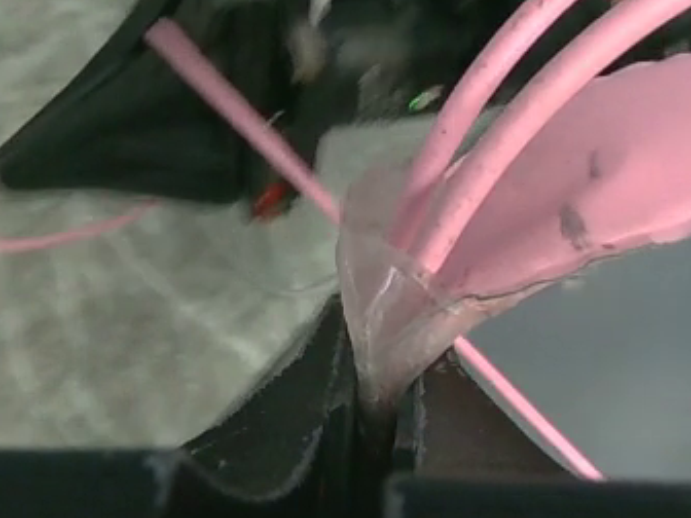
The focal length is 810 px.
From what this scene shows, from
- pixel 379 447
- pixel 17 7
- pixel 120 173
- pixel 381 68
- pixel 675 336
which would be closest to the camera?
pixel 379 447

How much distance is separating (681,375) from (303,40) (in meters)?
0.68

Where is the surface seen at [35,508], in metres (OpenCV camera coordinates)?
(-0.012, 0.010, 0.034)

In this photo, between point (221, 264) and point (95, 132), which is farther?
point (221, 264)

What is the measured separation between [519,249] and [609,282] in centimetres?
66.1

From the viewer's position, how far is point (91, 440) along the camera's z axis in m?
0.41

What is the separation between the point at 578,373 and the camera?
0.67 meters

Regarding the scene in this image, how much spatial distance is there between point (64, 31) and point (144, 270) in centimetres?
12.8

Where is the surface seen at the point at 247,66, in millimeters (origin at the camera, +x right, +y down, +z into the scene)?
(-29, -58, 243)

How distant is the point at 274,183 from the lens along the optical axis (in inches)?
11.04

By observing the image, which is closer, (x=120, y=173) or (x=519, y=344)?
(x=120, y=173)

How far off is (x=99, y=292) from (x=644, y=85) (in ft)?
1.18

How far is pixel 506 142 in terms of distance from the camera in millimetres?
97

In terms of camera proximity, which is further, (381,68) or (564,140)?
(381,68)

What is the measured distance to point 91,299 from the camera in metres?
0.42

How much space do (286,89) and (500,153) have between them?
0.17 m

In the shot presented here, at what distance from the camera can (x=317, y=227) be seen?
0.51m

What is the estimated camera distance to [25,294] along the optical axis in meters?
0.40

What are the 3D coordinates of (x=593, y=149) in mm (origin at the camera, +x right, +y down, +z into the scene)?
(31, -14, 97)

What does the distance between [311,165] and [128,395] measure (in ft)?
0.68

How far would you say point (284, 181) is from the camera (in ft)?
0.92

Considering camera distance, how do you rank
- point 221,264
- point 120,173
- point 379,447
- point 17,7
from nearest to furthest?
1. point 379,447
2. point 120,173
3. point 17,7
4. point 221,264

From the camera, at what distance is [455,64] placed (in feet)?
0.89
